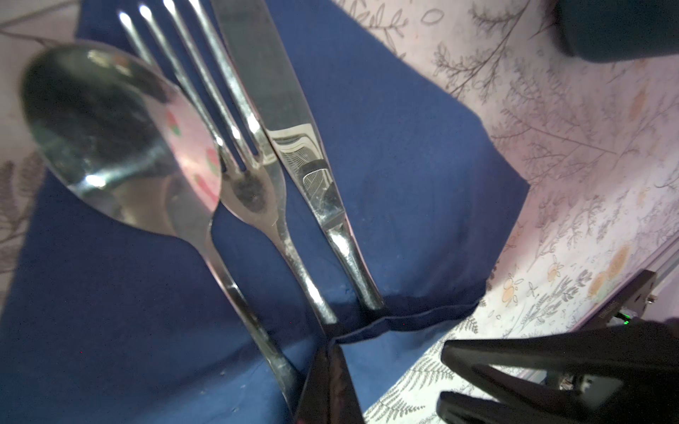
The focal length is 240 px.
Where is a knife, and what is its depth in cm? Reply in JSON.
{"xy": [253, 41], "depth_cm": 6.9}
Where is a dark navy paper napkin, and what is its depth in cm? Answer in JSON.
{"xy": [126, 343], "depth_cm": 7.7}
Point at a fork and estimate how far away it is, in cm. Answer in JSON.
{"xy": [253, 189], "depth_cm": 8.0}
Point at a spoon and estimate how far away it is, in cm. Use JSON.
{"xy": [121, 134], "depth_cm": 5.5}
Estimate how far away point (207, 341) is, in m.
0.088
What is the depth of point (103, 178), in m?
0.059
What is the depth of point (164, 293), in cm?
7.8
